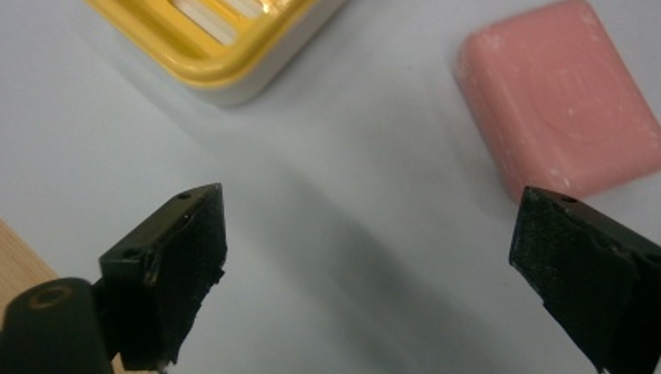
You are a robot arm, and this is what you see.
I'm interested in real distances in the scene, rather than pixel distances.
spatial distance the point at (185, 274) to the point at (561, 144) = 129 millimetres
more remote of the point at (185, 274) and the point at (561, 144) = the point at (561, 144)
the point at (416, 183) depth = 157 millimetres
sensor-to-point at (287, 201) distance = 158 millimetres
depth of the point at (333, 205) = 157 millimetres
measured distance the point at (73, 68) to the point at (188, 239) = 154 millimetres
